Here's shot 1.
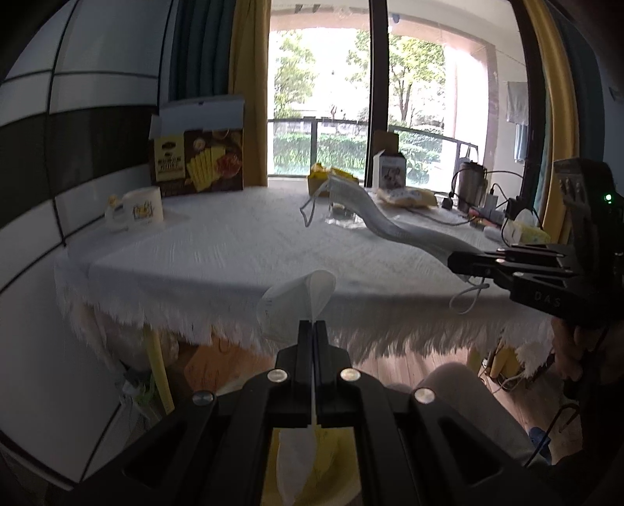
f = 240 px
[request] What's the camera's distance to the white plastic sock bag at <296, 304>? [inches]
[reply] The white plastic sock bag at <296, 304> sits about 6 in away.
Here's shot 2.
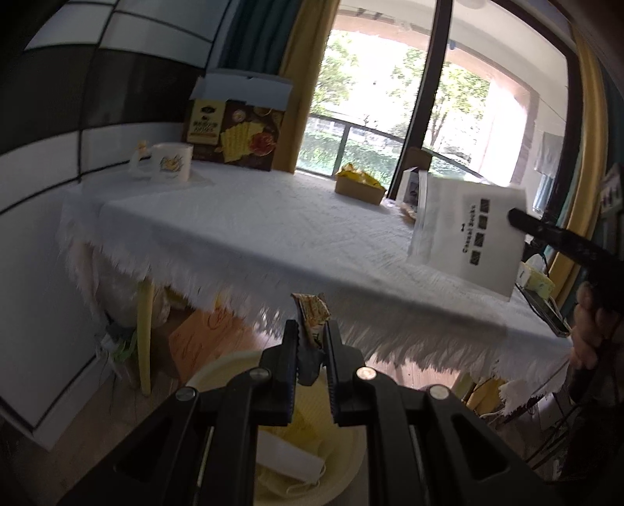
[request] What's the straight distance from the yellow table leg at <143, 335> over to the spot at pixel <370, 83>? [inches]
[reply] Estimated: 105 in.
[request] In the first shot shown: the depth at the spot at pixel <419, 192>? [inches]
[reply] Maybe 24 in.
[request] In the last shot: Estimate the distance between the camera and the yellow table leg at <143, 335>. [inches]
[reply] The depth is 21 in.
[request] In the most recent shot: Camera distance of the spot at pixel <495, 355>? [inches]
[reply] It's about 11 in away.
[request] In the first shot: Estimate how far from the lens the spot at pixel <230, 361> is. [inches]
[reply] 35 in from the camera.
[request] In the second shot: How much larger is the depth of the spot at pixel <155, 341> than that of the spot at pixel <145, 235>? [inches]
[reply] 12 in more distance.
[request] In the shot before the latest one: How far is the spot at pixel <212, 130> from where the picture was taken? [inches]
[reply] I'd say 25 in.
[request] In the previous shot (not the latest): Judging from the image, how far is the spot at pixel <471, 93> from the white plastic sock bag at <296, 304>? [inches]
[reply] Roughly 109 in in a straight line.
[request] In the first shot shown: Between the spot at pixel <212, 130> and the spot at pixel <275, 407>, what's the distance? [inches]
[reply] 31 in or so.
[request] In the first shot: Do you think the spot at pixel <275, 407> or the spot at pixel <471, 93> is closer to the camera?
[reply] Should be the spot at pixel <275, 407>.
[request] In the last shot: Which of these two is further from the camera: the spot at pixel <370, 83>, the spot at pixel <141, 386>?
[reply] The spot at pixel <370, 83>, by depth.
